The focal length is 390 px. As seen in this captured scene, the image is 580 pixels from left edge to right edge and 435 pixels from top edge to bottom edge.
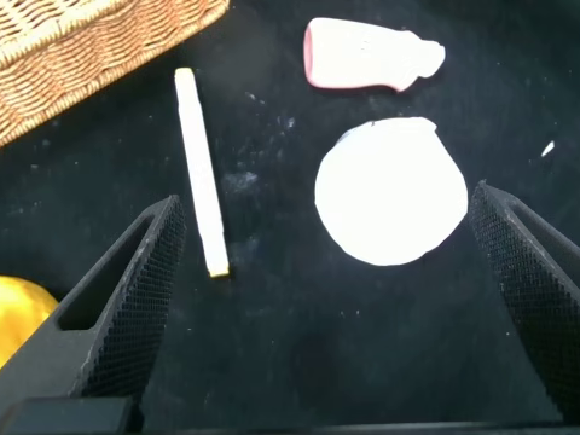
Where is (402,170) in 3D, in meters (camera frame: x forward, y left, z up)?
(0.273, -0.079, 0.033)

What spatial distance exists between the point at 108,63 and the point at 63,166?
7.6 centimetres

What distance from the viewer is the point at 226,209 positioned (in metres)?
0.28

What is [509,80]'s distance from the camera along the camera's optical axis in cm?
35.7

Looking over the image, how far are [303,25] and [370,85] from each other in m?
0.08

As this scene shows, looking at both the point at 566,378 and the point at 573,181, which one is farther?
the point at 573,181

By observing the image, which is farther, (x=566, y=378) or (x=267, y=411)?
(x=267, y=411)

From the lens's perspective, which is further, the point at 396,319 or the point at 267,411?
the point at 396,319

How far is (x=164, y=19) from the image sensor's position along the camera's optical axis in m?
0.27

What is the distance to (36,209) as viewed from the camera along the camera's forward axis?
0.25m

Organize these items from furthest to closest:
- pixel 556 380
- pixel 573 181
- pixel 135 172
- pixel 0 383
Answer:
pixel 573 181 → pixel 135 172 → pixel 556 380 → pixel 0 383

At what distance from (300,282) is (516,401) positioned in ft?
0.59

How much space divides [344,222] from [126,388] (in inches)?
8.33

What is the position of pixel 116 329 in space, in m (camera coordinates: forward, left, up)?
(0.076, 0.034, -0.022)

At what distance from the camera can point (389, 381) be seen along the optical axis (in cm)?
26.4

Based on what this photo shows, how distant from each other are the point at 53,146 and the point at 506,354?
13.93 inches

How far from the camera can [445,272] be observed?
29.3 centimetres

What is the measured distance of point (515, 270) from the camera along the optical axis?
99 mm

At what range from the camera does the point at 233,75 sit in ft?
0.99

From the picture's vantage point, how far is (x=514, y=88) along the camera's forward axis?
1.168ft

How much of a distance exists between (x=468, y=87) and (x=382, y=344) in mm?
238

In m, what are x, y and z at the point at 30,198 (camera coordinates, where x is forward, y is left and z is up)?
(0.252, 0.167, 0.012)

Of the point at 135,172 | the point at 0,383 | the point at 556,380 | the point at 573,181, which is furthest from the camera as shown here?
the point at 573,181
